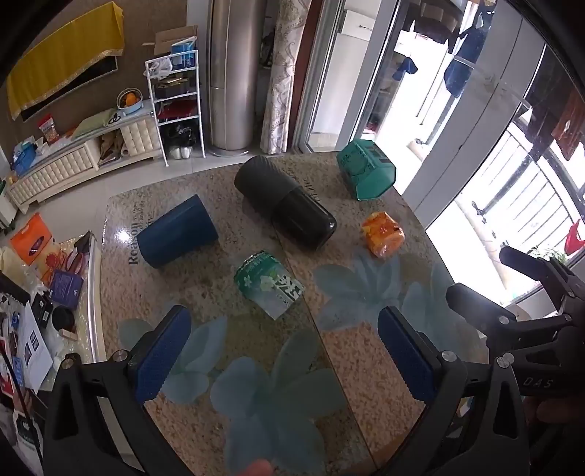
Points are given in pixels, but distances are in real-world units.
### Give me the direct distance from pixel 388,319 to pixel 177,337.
About 10.2 centimeters.

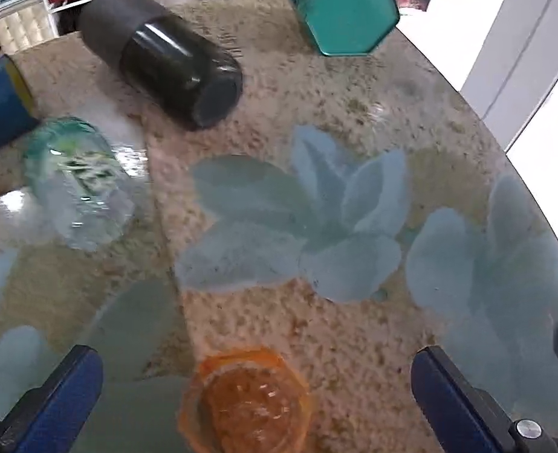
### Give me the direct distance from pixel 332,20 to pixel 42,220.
About 31.2 centimeters.

